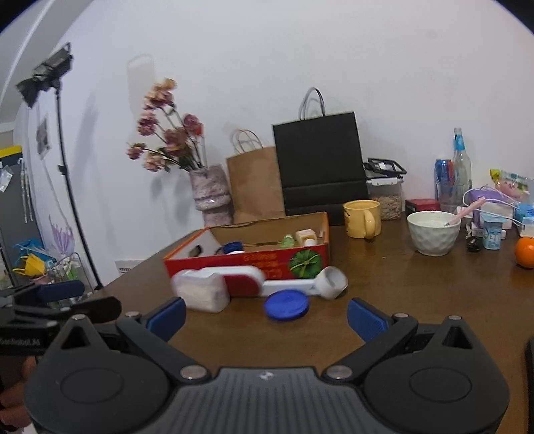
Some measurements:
Give me the range from the camera to the blue lid seen at (x=286, y=305). In millimeters, please. Reply in plain English.
Answer: The depth is 357 millimetres.
For a two-finger grasp, how wide is the blue lid seen at (x=286, y=305) in millimeters? Reply in plain English.
Answer: 66 millimetres, roughly.
Is the yellow mug farther from the camera than the white bowl, or is it the other way around? Reply in plain English.
Answer: The yellow mug is further away.
Kindly provide the distance between the white bowl seen at (x=433, y=238) and the blue lid seen at (x=286, y=305). In millimeters, please. Reply in plain English.
Answer: About 301 millimetres, straight-line.
